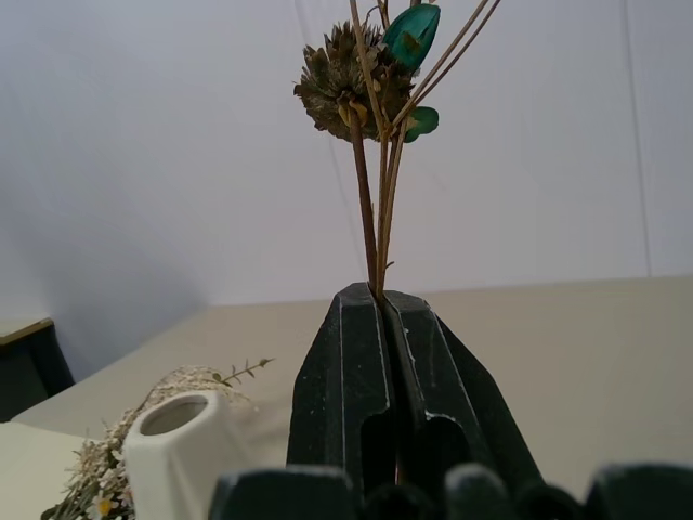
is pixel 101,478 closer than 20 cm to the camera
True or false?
False.
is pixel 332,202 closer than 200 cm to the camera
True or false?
True.
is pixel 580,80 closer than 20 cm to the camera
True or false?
False.
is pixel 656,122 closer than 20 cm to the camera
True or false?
False.
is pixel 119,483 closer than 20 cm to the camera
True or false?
False.
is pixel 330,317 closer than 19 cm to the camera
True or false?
True.
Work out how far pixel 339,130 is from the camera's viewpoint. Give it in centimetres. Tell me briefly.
Somewhere near 10.6 cm.
